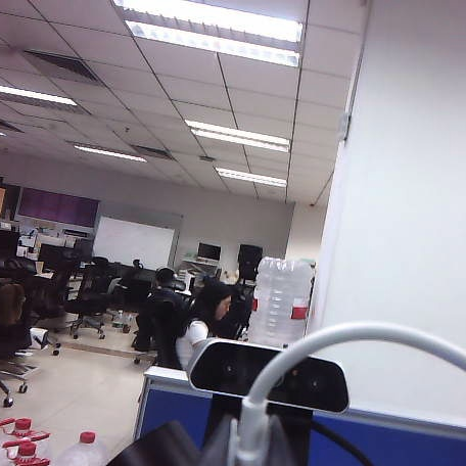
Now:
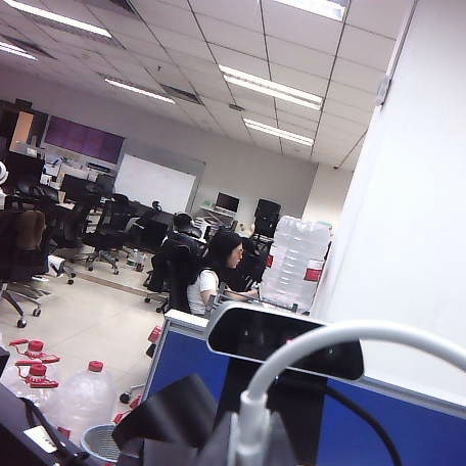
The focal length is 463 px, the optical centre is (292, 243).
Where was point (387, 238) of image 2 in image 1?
[368, 268]
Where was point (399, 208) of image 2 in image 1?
[375, 237]
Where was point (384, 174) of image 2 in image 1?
[356, 205]
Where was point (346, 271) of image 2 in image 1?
[332, 305]
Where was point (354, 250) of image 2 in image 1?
[336, 284]
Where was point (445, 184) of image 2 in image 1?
[415, 208]
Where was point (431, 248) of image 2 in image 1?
[412, 272]
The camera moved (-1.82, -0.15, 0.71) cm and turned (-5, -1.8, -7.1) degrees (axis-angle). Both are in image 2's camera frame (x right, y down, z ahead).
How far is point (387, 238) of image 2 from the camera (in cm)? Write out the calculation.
Same point in image 1: (368, 268)
Lens distortion: small
With the camera's turn undone = (368, 268) rotated by (5, 1.8, 7.1) degrees = (382, 238)
Parallax in x = 382 - 387 = -5 px, too small to triangulate
Depth ≈ 170.2 cm
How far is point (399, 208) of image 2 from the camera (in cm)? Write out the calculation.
Same point in image 1: (375, 237)
Lens distortion: small
With the camera's turn undone = (375, 237) rotated by (5, 1.8, 7.1) degrees = (393, 208)
Parallax in x = 393 - 399 = -6 px, too small to triangulate
Depth ≈ 170.0 cm
